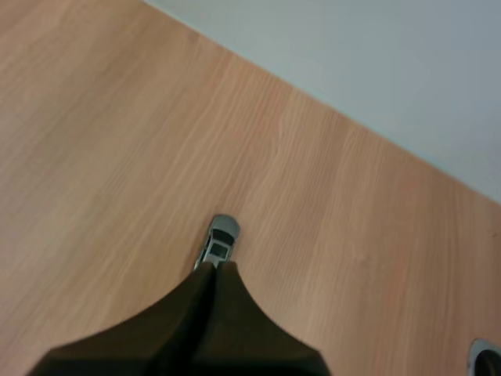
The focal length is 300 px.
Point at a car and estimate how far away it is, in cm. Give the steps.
Position in the image: (225, 229)
Edges: (207, 240), (232, 250)
Span in pixels = sqrt((232 - 207)^2 + (250 - 240)^2) = 27 px
Actual span ≈ 2.3 cm
Depth = focal length * actual span / span in pixels = 300 * 2.3 / 27 = 25.6 cm
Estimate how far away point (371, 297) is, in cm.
30.6
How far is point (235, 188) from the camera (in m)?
0.299
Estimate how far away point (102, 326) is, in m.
0.226
